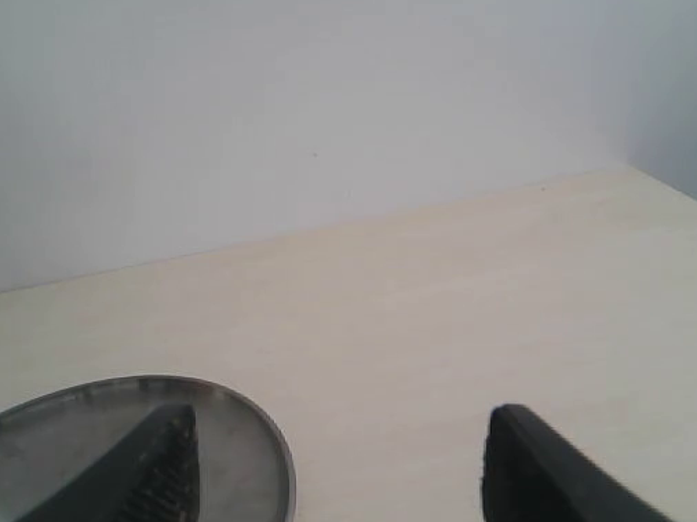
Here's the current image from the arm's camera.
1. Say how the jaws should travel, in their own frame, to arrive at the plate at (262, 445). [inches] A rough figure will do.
2 left, 7 down, 10 forward
